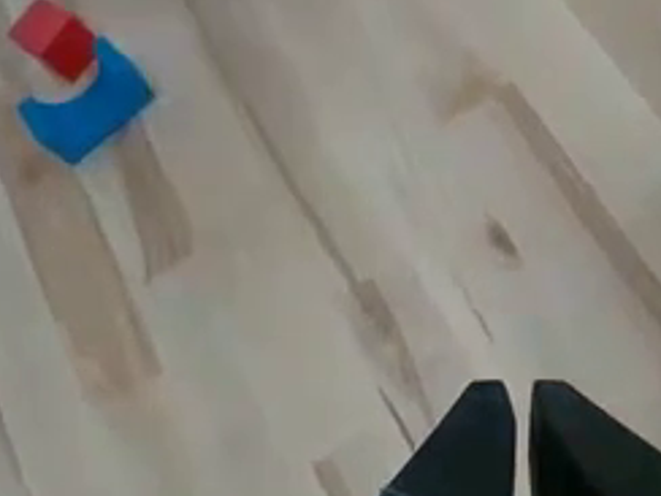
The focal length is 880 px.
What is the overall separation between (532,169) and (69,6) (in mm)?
301

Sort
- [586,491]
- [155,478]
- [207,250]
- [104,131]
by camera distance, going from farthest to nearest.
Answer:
[104,131]
[207,250]
[155,478]
[586,491]

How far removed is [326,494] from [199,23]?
27.2cm

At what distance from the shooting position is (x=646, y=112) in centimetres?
39.9

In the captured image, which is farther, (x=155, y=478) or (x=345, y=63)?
(x=345, y=63)

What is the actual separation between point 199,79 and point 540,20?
187 millimetres

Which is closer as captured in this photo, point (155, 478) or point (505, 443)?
point (505, 443)

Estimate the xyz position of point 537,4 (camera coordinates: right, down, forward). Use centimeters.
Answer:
(10.6, -12.3, 43.9)

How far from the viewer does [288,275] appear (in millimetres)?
436

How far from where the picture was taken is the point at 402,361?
401 mm

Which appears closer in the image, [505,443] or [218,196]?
[505,443]

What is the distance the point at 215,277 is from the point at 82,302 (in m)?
0.074

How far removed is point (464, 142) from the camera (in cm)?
42.7

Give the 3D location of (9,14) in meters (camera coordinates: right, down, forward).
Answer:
(-0.189, -0.139, 0.562)

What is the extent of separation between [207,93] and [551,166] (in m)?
0.193

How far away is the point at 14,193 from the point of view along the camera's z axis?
512 millimetres

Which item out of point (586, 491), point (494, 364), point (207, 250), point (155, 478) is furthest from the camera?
point (207, 250)

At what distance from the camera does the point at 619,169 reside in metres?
0.395

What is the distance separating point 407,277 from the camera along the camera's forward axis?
0.413m

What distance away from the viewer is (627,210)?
1.270 feet

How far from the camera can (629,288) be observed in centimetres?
37.5

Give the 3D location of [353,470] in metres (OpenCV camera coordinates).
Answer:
(0.011, 0.099, 0.392)

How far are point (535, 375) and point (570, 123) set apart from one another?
12.3 centimetres
